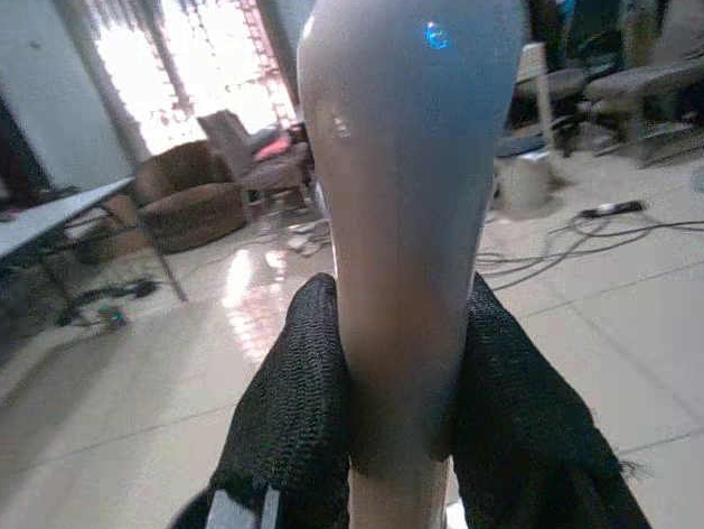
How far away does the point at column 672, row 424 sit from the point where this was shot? 95.4 centimetres
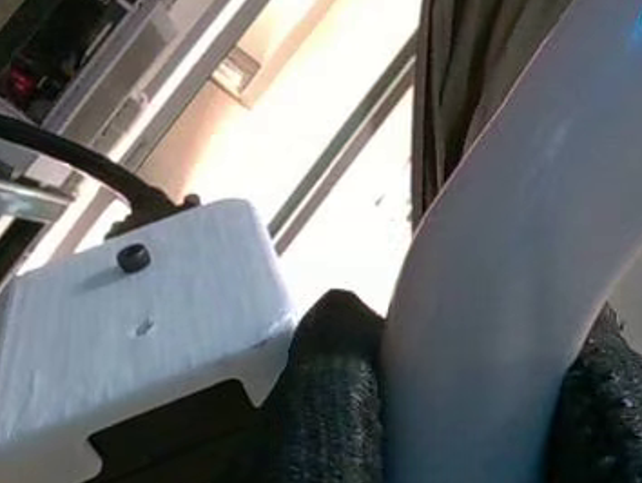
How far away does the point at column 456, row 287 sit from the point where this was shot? 7.4 centimetres
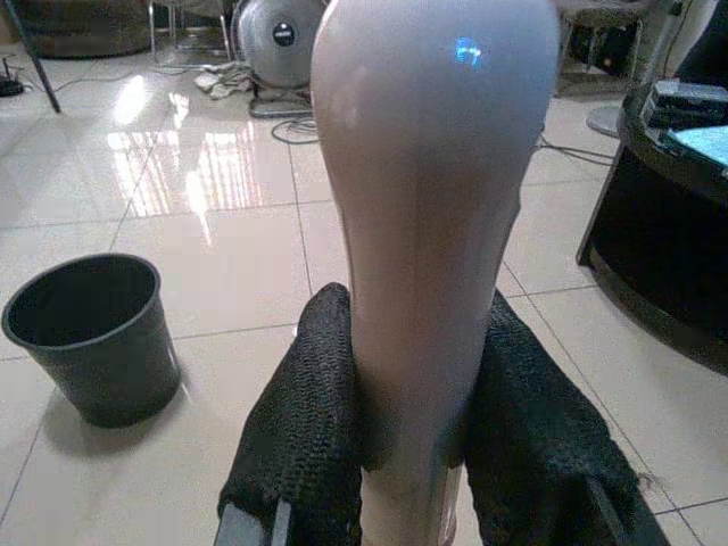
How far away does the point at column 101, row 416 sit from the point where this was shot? 84.8 centimetres
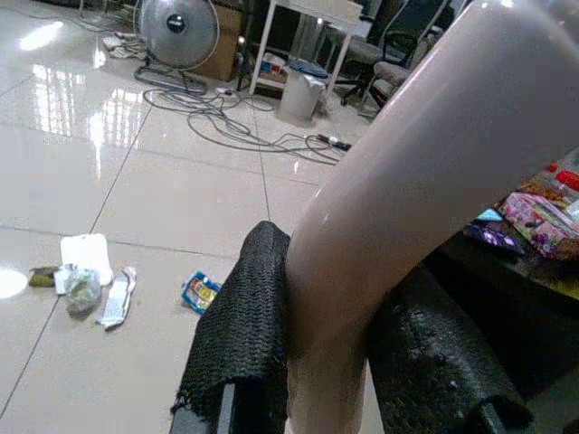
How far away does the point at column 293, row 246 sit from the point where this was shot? 7.3 centimetres
